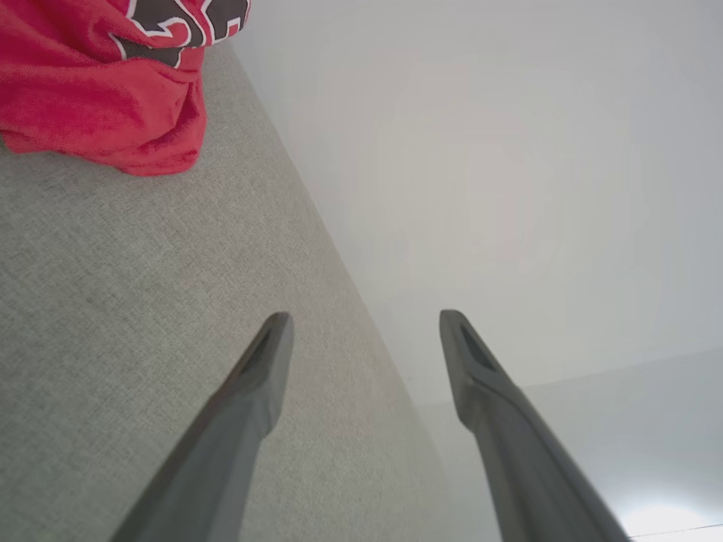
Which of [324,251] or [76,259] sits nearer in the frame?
[76,259]

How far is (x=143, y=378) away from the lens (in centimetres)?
16.8

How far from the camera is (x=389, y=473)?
0.356m

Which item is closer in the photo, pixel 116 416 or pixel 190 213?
pixel 116 416

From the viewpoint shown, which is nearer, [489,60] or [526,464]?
[526,464]

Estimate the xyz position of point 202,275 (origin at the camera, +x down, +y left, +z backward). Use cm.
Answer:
(0.2, 9.0, -21.1)

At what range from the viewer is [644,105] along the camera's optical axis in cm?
39.3

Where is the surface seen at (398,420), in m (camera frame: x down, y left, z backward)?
(0.169, -0.041, -0.423)

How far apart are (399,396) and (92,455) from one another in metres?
0.355

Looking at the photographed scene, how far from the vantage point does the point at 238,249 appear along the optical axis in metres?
0.245

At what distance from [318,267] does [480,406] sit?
0.930ft

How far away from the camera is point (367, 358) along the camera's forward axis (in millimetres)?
391

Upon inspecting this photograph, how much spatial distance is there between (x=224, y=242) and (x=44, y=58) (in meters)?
0.126

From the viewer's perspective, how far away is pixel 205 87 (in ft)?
0.895

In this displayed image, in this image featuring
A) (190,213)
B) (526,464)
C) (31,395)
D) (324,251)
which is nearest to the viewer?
(526,464)

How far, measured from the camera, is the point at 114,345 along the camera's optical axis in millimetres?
161

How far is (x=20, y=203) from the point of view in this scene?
0.141m

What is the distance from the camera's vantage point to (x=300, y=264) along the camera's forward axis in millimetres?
317

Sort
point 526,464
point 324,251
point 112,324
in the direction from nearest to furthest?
point 526,464, point 112,324, point 324,251

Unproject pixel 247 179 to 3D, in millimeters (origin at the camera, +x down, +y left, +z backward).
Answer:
(-69, 86, -280)

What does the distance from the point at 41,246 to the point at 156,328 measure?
58 mm

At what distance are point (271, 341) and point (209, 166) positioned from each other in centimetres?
19.1

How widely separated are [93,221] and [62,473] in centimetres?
10.1
